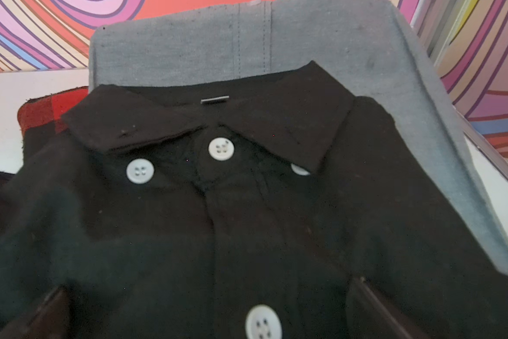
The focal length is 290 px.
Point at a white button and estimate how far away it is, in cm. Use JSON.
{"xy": [263, 330], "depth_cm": 8.8}
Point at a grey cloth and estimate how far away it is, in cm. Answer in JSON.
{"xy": [350, 31], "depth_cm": 21.7}
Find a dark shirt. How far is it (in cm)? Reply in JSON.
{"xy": [237, 233], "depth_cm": 10.7}
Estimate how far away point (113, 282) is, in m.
0.096
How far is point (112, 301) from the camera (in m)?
0.094
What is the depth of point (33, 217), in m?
0.104
